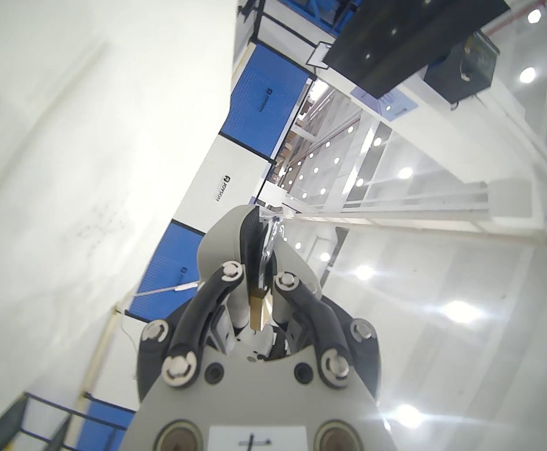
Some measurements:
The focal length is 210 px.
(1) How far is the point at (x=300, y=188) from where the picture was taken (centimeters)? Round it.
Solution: Approximately 663cm
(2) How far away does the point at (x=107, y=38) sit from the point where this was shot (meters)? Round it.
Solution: Approximately 0.12m
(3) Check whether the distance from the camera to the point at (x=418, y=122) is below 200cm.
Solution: No
